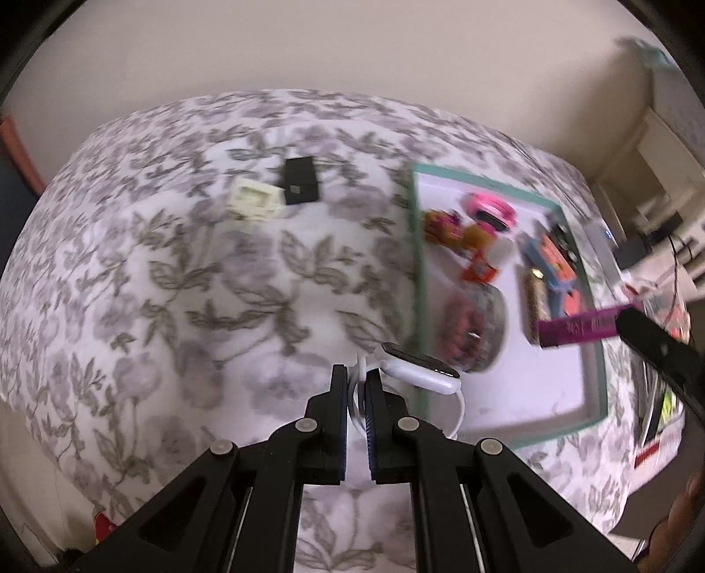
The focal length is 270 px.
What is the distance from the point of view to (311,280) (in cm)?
24.2

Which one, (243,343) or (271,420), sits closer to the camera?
(271,420)

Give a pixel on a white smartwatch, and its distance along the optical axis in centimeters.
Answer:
[418, 373], 10.7 centimeters

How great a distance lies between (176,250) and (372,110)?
1.194 ft

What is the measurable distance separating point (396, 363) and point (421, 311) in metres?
0.120

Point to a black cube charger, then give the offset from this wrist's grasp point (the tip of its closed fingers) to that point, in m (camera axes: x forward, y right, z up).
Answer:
(300, 181), offset (0.121, -0.051, 0.158)

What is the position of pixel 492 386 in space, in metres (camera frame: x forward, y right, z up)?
(0.214, 0.128, -0.076)

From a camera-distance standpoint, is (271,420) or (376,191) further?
(376,191)

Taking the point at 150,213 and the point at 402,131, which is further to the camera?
the point at 402,131

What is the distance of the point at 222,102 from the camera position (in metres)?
0.370

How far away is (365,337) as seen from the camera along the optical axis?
0.744ft

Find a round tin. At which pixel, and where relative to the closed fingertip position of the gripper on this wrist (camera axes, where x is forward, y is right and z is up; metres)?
(476, 331), offset (0.046, 0.088, 0.015)

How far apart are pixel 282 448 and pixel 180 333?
0.198m

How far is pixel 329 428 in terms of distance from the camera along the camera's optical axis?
0.081m

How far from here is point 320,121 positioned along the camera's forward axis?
0.328 metres

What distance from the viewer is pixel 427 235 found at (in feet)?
0.852

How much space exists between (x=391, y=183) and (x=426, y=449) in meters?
0.297

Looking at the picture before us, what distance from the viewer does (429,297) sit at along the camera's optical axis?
24.2 centimetres

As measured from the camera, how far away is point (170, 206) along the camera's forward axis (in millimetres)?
263

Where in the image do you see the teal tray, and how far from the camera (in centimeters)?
(418, 264), 24.1 centimeters

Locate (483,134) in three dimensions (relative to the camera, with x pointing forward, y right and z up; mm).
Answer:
(375, 236, 302)

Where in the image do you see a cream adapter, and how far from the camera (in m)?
[256,199], 0.245 m
